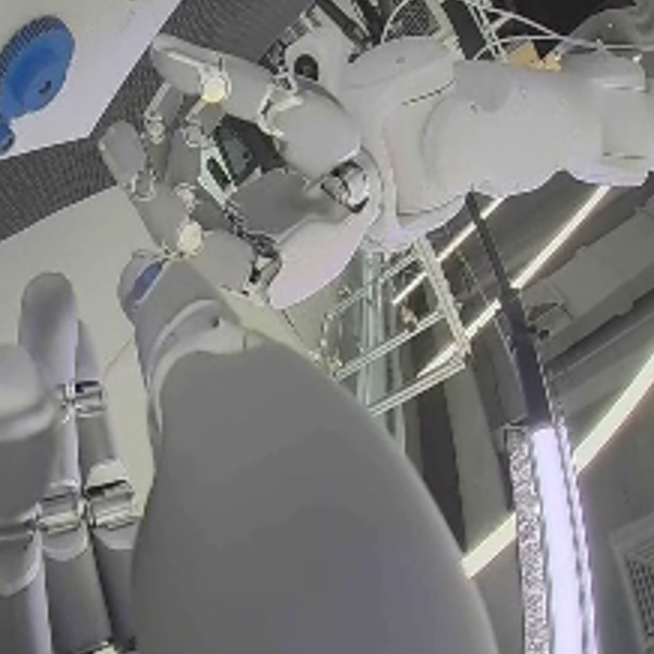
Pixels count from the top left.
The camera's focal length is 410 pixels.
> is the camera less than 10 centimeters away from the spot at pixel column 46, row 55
No
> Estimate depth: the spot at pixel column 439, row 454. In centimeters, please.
I'd say 250.5 centimeters.
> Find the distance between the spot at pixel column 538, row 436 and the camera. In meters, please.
It's roughly 0.669 meters from the lens.
